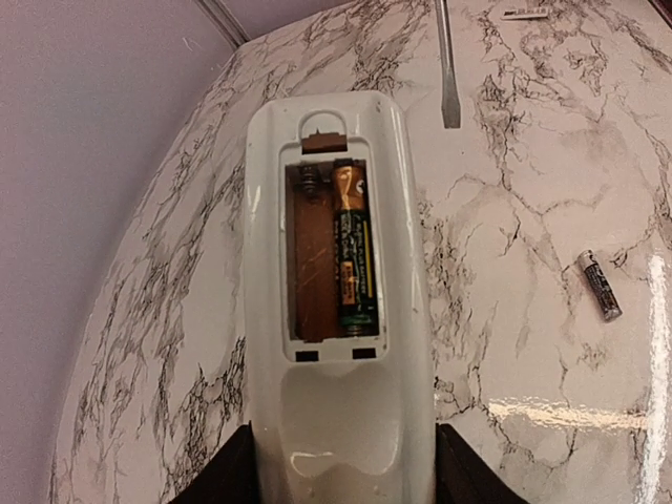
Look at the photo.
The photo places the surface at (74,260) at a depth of 41.9 centimeters.
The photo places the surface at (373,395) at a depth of 7.9 centimeters.
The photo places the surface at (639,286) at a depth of 15.2 centimeters.
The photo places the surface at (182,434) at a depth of 25.1 centimeters.
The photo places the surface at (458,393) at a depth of 17.9 centimeters.
